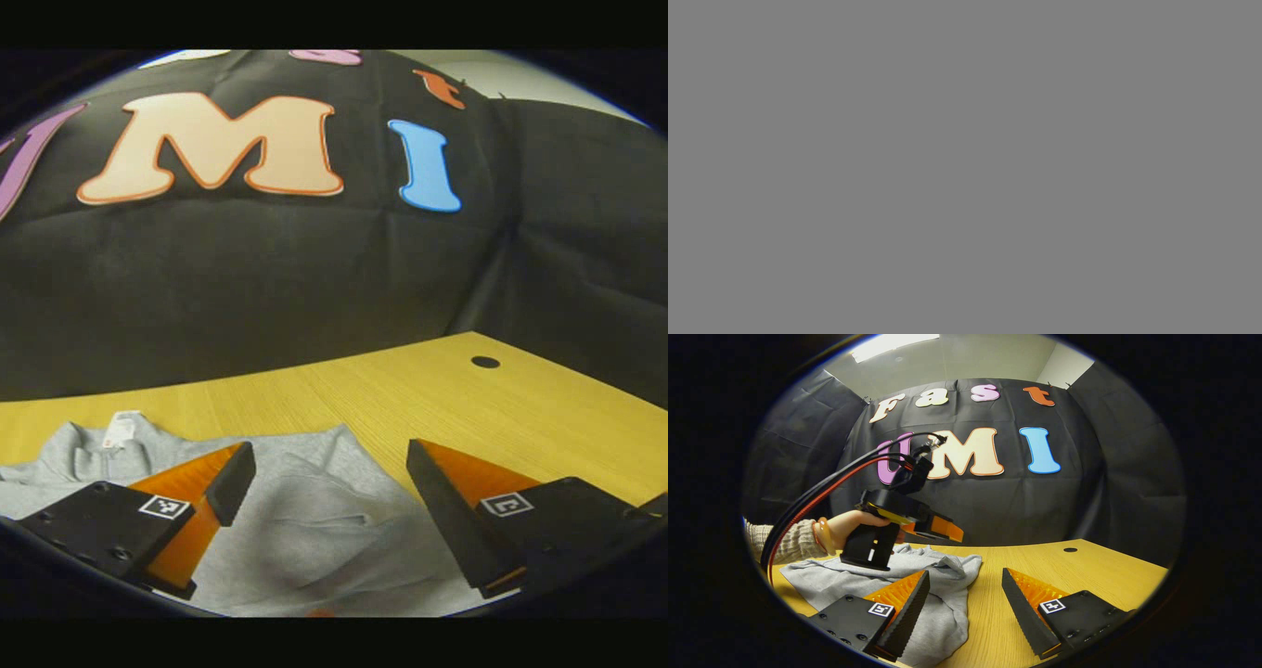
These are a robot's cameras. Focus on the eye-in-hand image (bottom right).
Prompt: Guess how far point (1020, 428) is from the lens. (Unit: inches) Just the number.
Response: 26.2

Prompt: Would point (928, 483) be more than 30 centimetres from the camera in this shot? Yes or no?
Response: yes

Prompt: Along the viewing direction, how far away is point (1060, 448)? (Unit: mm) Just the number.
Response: 612

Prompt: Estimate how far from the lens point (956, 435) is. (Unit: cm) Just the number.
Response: 71.8

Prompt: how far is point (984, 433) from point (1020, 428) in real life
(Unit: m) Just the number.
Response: 0.201

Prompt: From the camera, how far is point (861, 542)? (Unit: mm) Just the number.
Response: 171

